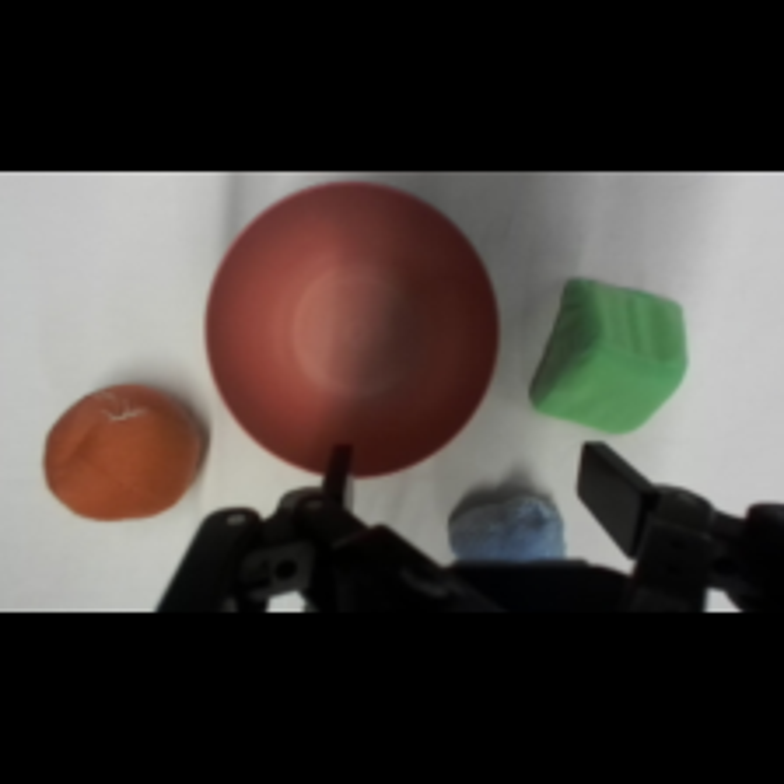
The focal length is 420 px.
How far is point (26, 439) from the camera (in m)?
0.325
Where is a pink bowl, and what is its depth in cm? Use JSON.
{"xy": [362, 316], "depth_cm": 30.6}
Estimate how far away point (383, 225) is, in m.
0.269
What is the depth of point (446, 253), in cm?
26.3
